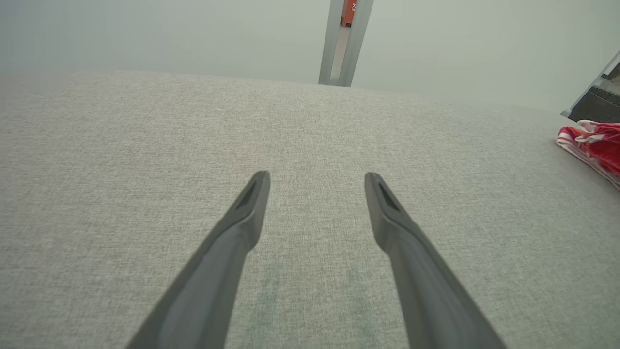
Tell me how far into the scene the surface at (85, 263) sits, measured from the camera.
129 mm.

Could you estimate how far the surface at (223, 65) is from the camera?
601 mm.

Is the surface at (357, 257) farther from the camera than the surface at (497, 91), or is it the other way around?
The surface at (497, 91).

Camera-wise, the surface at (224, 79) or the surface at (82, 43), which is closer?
The surface at (224, 79).

